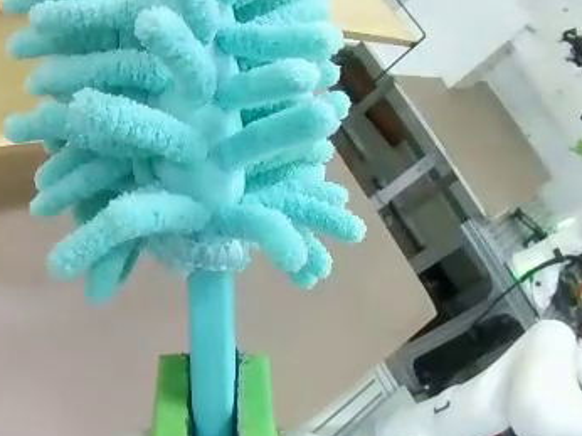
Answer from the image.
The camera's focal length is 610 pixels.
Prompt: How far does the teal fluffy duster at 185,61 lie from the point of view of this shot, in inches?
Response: 4.3 inches

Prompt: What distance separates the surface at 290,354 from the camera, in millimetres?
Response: 897 millimetres

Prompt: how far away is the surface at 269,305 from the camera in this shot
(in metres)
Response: 0.919 metres

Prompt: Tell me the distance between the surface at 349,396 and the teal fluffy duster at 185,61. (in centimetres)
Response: 107.8 centimetres

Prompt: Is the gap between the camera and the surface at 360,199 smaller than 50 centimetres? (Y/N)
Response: N

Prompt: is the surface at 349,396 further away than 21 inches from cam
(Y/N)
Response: Y

